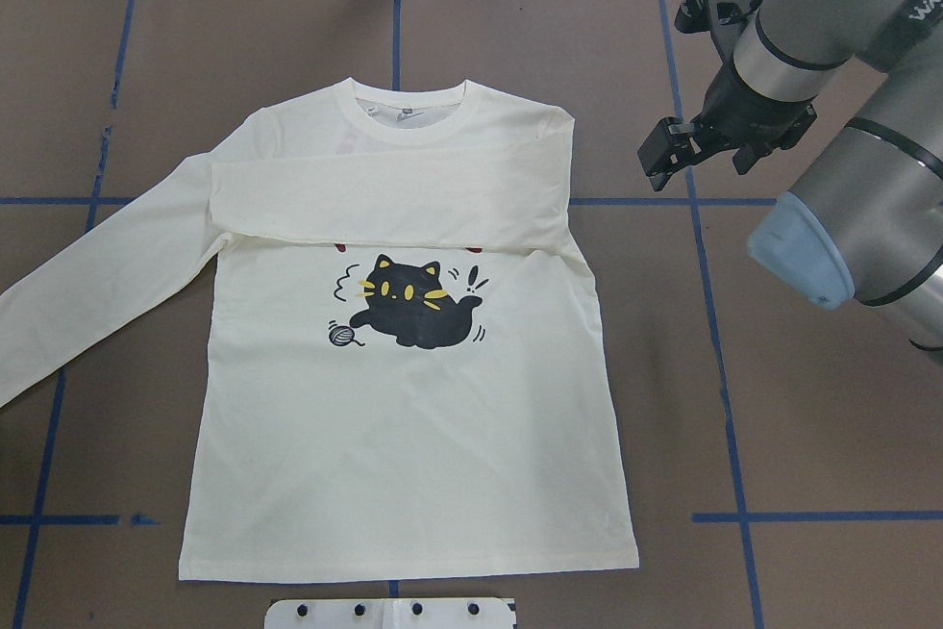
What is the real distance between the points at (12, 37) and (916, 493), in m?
1.332
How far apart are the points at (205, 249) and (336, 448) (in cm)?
30.2
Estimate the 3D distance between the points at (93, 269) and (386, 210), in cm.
38.1
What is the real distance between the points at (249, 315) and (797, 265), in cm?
60.7
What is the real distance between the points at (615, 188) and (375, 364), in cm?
40.3
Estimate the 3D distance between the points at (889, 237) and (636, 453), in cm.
43.4
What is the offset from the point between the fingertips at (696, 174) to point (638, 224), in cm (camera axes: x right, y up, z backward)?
0.7, -3.5, -19.8
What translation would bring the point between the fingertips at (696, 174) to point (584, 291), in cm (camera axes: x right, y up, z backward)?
-7.5, -12.4, -15.8
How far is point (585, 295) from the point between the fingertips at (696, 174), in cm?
21.6
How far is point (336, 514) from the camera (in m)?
0.757
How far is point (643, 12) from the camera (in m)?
1.022
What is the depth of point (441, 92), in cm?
95.5
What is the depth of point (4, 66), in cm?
97.2
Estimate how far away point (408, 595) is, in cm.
72.2
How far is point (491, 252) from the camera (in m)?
0.870
